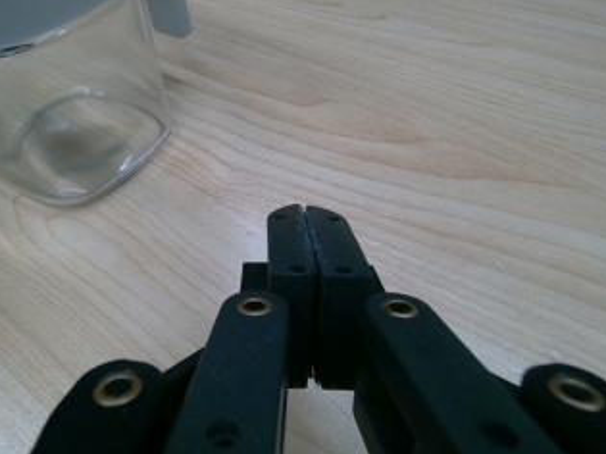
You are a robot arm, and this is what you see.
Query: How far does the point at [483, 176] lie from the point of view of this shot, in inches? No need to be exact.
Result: 7 in
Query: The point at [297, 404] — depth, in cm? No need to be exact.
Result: 13 cm
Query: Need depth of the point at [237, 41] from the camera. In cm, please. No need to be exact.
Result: 25 cm
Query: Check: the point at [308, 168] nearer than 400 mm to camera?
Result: yes
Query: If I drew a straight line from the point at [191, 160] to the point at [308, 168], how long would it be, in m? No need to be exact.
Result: 0.05 m
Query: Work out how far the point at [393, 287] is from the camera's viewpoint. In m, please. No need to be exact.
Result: 0.15 m
